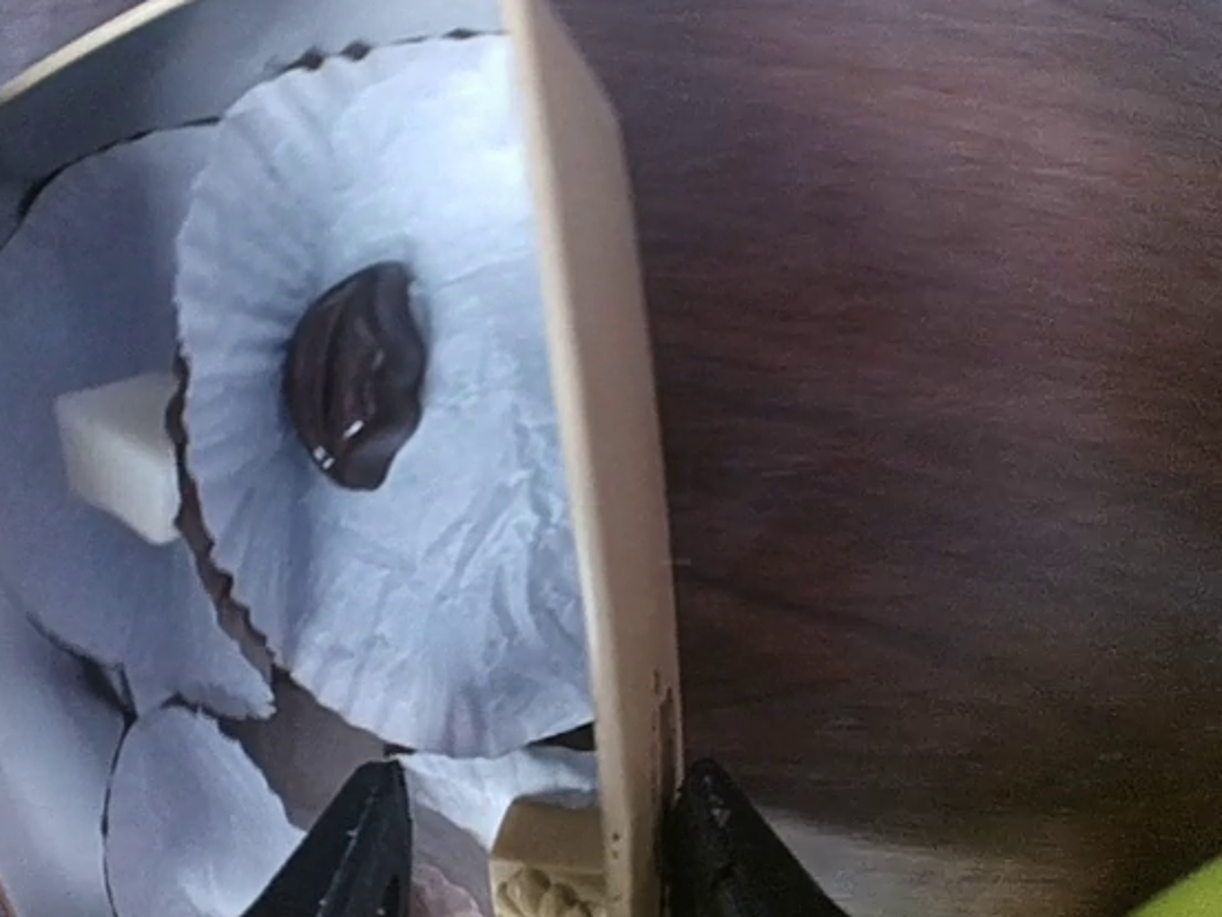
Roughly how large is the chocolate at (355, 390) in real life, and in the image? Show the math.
Actual size ≈ 3.1 cm
Edge pixels: (355, 273), (355, 488)
Apparent size = 488 - 273 = 215 px
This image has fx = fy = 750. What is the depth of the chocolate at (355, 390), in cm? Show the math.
Depth = focal length · actual size / apparent size = 750 · 3.1 / 215 = 10.8 cm
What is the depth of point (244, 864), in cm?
12.1
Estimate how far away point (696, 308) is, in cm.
10.1
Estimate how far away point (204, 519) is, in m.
0.107
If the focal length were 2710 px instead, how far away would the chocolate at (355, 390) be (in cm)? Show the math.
Depth = focal length · actual size / apparent size = 2710 · 3.1 / 215 = 39.1 cm
